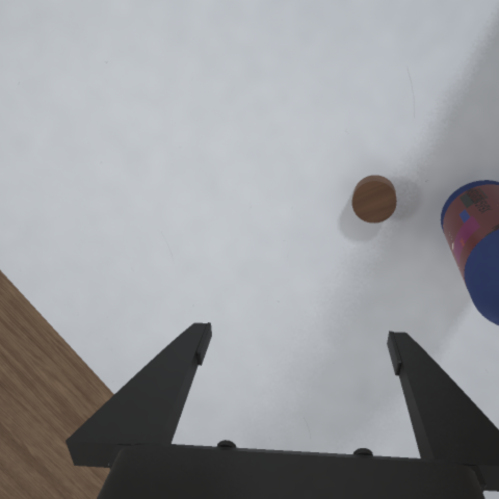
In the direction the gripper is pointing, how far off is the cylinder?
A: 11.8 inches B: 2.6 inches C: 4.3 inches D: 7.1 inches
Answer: D: 7.1 inches
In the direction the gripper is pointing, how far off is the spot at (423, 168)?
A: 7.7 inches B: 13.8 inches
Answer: A: 7.7 inches
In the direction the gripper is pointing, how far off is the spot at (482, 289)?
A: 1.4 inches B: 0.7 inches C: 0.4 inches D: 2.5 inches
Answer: D: 2.5 inches
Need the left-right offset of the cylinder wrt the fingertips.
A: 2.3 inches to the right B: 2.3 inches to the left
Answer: A: 2.3 inches to the right
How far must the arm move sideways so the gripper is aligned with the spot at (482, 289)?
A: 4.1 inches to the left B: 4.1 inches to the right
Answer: B: 4.1 inches to the right
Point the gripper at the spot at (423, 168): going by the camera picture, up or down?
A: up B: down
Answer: A: up
